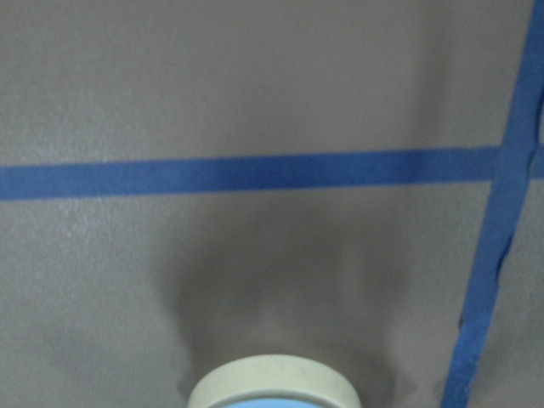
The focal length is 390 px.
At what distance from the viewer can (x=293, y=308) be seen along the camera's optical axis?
135 mm

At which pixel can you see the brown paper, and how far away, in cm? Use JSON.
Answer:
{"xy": [255, 76], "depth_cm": 9.9}

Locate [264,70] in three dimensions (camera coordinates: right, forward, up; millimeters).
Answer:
(-2, 98, 34)

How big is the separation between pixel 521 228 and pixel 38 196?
0.145 metres

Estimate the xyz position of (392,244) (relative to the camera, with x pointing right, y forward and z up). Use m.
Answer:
(0.037, 0.123, -0.012)

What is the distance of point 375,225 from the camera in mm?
120

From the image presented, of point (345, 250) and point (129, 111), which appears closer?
point (129, 111)

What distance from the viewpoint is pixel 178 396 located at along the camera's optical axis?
0.156 m

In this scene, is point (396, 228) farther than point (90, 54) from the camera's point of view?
Yes

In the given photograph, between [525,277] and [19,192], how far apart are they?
0.526ft

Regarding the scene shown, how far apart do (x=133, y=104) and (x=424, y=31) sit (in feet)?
0.244

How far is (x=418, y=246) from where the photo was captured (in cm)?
12.3

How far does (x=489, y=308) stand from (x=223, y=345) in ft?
0.309

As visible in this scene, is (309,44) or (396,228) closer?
(309,44)

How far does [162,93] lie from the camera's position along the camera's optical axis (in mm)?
101

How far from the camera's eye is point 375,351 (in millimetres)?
145

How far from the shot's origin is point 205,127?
105mm

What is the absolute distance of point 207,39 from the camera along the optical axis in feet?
0.311
